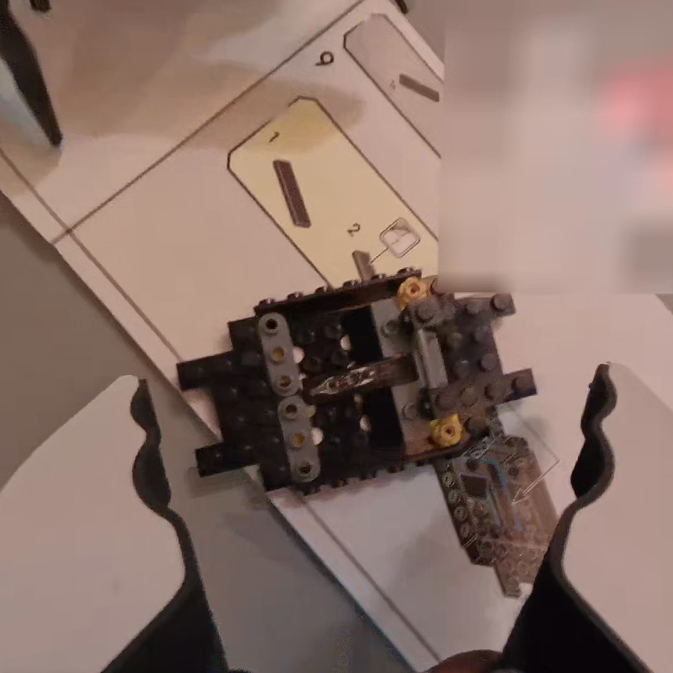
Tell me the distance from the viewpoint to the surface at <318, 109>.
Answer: 17.6 centimeters.
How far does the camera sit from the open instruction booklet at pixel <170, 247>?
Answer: 16.8 centimeters.
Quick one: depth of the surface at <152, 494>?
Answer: 9.6 centimeters.
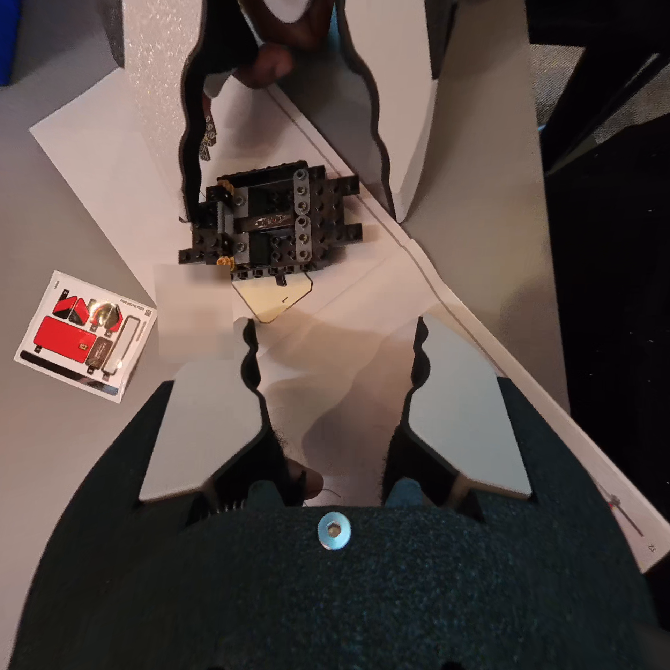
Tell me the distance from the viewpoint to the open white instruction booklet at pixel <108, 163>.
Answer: 16.3 centimeters.
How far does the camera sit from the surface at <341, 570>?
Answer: 4.5 centimeters.
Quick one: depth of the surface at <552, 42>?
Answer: 20.9 centimeters.
